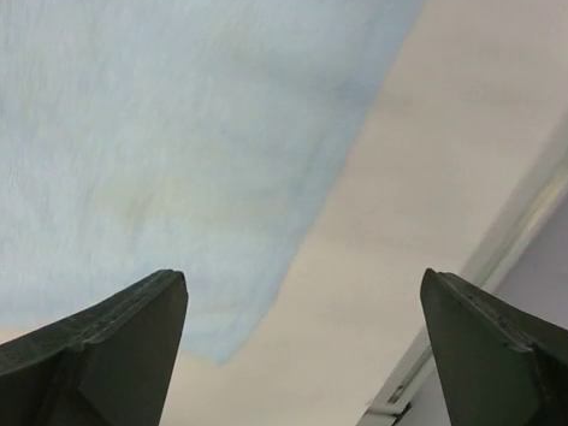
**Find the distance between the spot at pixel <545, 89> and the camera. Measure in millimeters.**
239

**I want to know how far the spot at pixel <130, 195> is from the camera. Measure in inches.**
10.4

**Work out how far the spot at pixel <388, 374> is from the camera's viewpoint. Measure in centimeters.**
36.9

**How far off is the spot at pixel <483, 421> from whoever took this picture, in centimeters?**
9.7

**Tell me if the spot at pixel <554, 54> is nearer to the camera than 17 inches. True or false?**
True.

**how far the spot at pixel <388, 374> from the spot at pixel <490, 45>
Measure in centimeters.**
25.4

